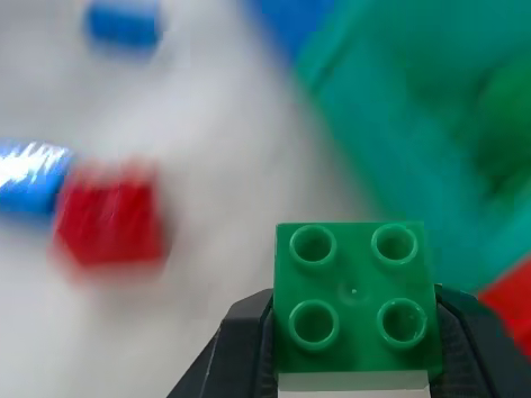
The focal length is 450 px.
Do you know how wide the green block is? ~3 cm.
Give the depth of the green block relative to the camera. ~9 cm.
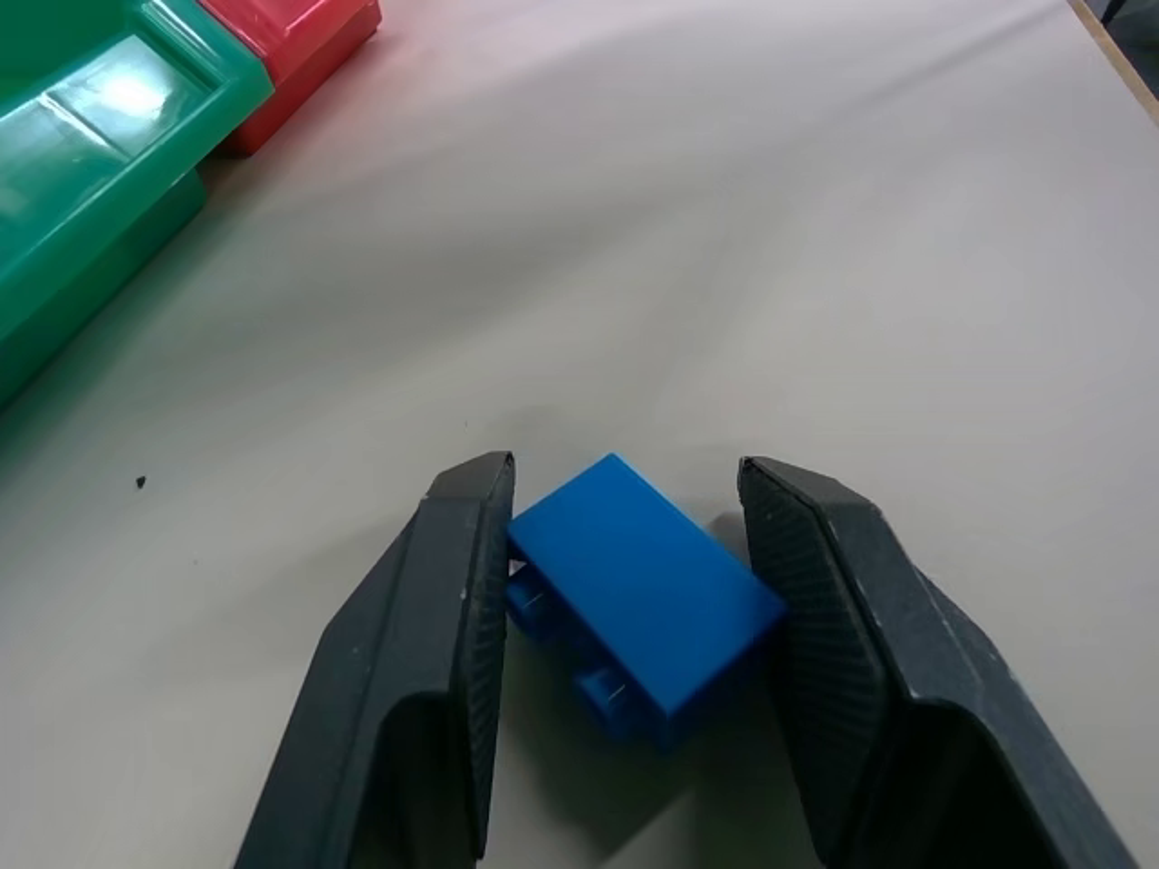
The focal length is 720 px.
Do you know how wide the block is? ~2 cm.
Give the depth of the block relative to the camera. ~9 cm.
